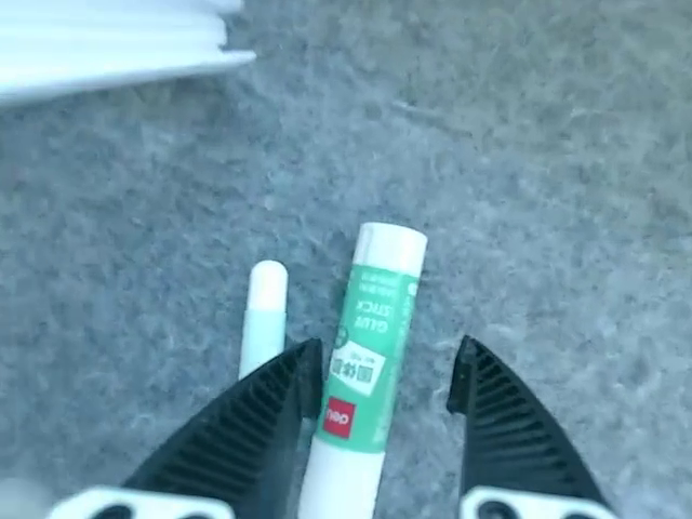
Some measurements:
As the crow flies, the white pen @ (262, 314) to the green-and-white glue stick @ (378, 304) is 3.6 centimetres.
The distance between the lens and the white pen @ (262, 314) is 14.2 centimetres.
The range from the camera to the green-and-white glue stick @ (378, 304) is 13.0 centimetres.
